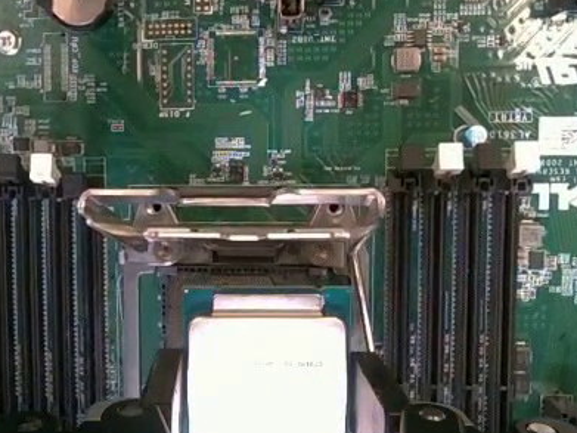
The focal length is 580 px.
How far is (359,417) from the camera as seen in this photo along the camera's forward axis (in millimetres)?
139

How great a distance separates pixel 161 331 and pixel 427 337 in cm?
8.0

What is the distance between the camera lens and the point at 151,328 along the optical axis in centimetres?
17.8

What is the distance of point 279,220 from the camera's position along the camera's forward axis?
7.05 inches

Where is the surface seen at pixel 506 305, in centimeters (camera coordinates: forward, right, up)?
(18.0, 6.4, -2.6)

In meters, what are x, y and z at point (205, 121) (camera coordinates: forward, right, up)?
(0.177, -0.026, 0.029)

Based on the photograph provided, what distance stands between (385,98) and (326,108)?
1.8cm

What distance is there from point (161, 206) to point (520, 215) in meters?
0.108

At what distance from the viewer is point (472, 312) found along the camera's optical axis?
0.591ft

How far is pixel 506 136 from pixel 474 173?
0.070ft

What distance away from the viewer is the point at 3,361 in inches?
6.93

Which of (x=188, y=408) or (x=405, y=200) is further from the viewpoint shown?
(x=405, y=200)

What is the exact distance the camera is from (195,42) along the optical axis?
175 millimetres

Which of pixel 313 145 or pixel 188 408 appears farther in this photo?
pixel 313 145

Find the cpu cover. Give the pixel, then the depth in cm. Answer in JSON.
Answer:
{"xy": [235, 212], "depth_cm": 17.9}

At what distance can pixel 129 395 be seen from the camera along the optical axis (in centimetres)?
17.9

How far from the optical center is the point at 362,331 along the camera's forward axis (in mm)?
180

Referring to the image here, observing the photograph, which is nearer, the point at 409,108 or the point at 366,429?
the point at 366,429
